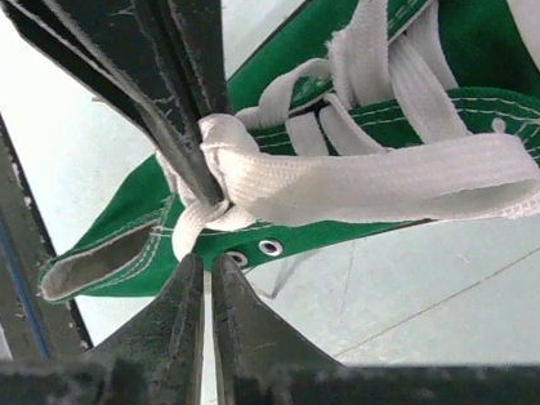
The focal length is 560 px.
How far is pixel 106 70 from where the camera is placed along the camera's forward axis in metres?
0.12

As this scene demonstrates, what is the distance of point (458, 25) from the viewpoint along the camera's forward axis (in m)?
0.14

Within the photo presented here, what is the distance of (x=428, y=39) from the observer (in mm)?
144

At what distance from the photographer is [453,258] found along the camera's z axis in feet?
0.64

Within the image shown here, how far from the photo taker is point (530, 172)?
120 mm

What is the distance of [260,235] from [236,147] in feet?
0.17

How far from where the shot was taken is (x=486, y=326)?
192mm

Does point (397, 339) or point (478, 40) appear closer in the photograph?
point (478, 40)

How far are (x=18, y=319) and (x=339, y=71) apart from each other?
0.37 meters

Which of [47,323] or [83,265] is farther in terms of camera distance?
[47,323]

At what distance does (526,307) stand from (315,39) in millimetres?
107

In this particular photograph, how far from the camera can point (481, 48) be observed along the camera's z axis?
13.6cm

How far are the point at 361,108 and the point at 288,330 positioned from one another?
74mm

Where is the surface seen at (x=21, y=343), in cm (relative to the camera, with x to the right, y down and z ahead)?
(-20.1, 11.4, 42.9)

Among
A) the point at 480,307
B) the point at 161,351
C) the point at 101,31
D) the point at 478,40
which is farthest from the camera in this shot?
the point at 480,307

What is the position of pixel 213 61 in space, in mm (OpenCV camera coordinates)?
(-13, -33, 128)

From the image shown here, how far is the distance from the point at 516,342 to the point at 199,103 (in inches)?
5.08

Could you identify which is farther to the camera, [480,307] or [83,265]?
[83,265]

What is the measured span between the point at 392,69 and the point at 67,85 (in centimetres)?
24.6

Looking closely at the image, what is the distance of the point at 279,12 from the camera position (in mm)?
224

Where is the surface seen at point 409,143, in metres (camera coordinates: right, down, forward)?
(0.034, -0.015, 0.143)

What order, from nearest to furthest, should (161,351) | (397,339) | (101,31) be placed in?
(161,351) → (101,31) → (397,339)

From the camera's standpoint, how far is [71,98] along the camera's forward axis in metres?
0.33
